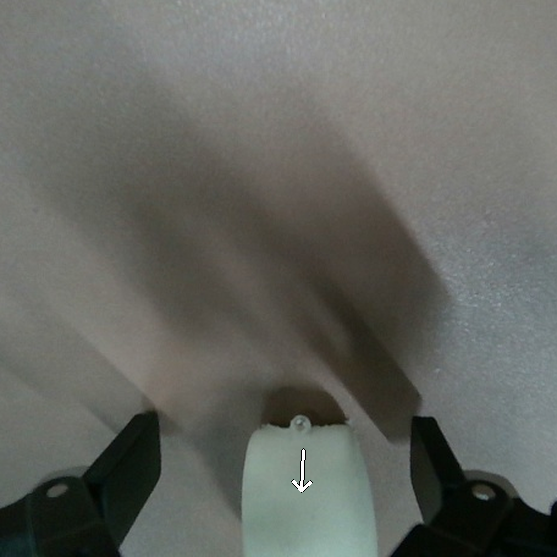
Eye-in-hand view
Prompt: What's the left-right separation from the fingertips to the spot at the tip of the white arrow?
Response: 0.3 in right

